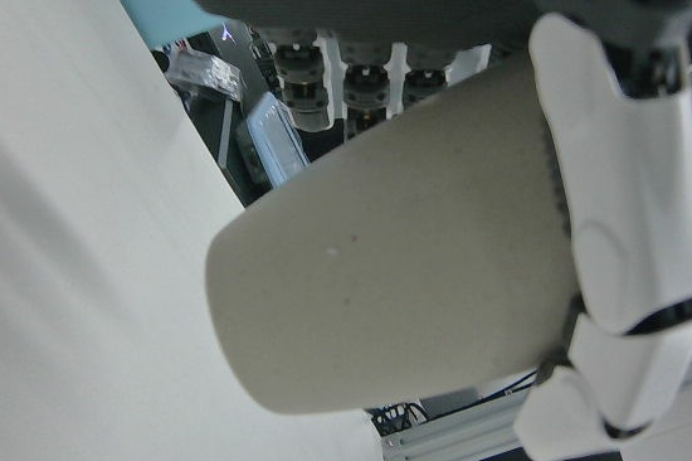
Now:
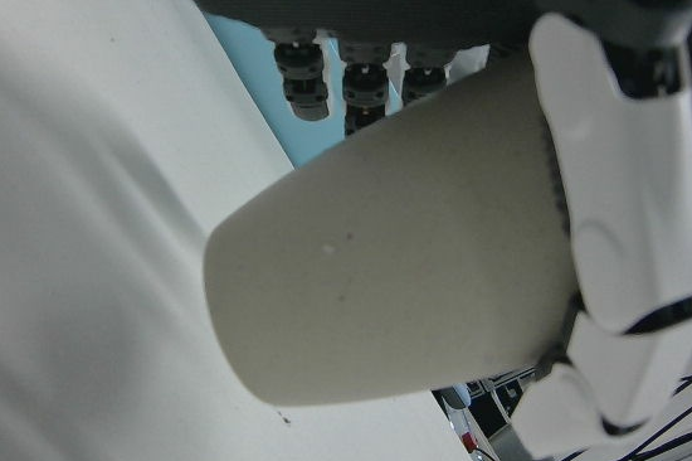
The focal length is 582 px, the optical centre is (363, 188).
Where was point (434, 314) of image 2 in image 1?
moved
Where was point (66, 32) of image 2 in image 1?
out of view
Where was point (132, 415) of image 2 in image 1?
out of view
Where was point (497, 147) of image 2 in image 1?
moved
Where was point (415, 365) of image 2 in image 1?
moved
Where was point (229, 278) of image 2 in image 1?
moved
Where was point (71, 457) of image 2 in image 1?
out of view
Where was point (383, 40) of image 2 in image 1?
on the gripper
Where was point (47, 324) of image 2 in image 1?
out of view
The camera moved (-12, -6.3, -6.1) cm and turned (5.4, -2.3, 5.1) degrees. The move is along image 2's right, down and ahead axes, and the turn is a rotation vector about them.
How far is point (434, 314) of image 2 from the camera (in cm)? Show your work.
Match in image 1: it moved, so can't triangulate
Estimated depth ~ 10.8 cm
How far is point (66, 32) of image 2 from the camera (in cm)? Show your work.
Match in image 1: out of view, so can't triangulate
Estimated depth ~ 25.4 cm
